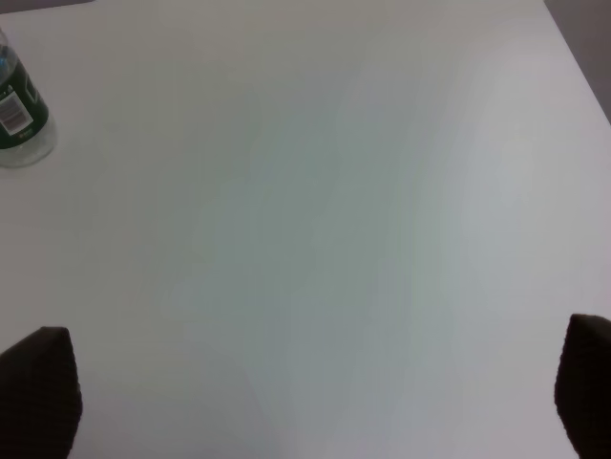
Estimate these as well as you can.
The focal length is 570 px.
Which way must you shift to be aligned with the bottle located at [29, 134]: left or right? left
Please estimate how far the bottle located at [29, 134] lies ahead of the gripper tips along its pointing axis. 0.360 metres
